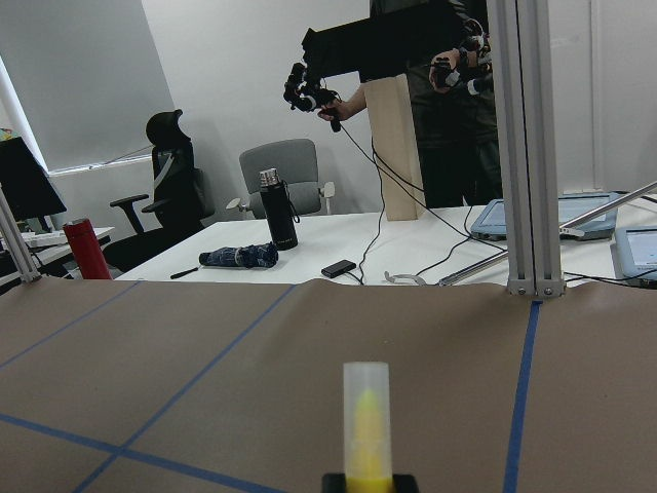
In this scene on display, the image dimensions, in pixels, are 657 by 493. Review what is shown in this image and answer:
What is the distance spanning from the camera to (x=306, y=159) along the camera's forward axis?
271.4cm

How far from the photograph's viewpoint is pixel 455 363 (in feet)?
1.803

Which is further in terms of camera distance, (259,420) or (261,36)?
(261,36)

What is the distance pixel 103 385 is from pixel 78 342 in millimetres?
191

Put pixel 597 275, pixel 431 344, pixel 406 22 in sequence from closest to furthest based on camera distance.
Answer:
1. pixel 431 344
2. pixel 597 275
3. pixel 406 22

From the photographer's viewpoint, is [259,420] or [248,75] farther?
[248,75]

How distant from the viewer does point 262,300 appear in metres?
0.819

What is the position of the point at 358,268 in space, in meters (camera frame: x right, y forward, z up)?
(0.074, 1.119, -0.054)

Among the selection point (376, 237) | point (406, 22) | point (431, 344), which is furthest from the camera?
point (376, 237)

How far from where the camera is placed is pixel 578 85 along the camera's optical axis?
2186 mm

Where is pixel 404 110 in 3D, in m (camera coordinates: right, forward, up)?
(0.210, 1.290, 0.368)

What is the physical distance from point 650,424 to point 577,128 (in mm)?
2178

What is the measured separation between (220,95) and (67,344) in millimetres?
2424

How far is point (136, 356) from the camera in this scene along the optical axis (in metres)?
0.727

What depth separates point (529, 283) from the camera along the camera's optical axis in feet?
2.076

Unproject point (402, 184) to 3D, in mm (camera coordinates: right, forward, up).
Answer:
(211, 1331, 172)

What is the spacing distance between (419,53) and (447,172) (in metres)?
0.562

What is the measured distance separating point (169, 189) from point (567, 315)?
8.755 ft

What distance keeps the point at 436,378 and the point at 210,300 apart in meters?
0.476

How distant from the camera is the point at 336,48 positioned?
4.114 feet

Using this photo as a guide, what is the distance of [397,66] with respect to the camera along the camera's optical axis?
120.8 cm

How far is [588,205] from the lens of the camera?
42.83 inches

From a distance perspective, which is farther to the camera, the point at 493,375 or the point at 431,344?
the point at 431,344
